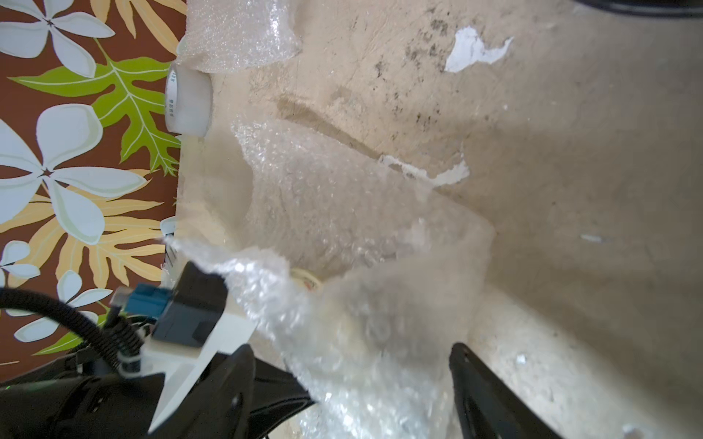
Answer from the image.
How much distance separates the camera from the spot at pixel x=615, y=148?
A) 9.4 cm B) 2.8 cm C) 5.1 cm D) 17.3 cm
A
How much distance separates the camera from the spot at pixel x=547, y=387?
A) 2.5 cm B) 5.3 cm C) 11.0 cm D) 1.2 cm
C
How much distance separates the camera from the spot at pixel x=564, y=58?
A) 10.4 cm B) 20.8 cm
A
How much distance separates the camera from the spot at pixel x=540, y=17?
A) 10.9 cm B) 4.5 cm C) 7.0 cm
A
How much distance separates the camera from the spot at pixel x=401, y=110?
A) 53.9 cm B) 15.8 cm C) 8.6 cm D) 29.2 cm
B
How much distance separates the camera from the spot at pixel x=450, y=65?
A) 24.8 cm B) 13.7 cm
B
